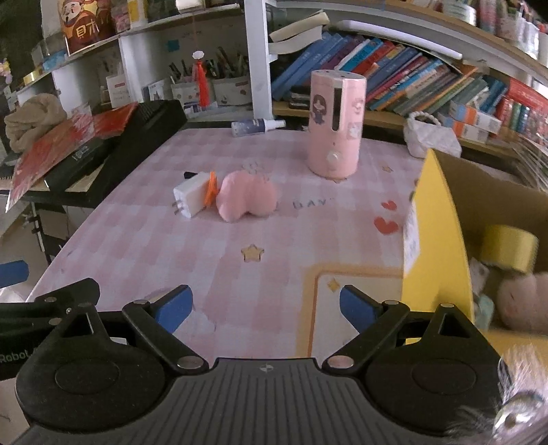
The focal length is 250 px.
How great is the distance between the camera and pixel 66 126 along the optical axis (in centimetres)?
59.0

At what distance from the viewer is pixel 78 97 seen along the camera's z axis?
0.754 m

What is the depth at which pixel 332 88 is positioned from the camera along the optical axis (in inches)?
11.86

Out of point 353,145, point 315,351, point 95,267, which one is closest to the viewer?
point 315,351

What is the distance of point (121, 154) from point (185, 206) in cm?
26.4

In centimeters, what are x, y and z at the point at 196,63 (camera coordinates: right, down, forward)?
(-15.4, -37.4, 48.4)

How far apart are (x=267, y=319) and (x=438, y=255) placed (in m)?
0.163

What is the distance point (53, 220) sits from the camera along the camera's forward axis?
3.246 ft

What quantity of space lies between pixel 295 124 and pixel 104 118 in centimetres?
52.7

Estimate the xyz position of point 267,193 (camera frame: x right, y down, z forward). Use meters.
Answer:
(0.004, -0.043, 0.324)

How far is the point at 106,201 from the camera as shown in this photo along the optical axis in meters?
0.395

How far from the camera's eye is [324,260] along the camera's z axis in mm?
282

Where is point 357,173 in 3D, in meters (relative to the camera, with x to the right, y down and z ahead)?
(0.159, -0.092, 0.412)

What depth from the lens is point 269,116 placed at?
551mm

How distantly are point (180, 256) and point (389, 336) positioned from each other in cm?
26.9

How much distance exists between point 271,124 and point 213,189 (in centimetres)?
28.8

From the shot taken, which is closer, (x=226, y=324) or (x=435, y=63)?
(x=226, y=324)

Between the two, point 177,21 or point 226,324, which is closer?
point 226,324

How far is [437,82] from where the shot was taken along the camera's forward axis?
446mm

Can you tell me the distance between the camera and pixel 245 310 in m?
0.241

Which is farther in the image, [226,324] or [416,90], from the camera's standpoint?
[416,90]

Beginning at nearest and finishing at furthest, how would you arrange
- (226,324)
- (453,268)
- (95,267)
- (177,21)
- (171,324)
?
(171,324) → (453,268) → (226,324) → (95,267) → (177,21)

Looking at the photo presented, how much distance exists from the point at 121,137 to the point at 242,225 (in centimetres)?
39.8
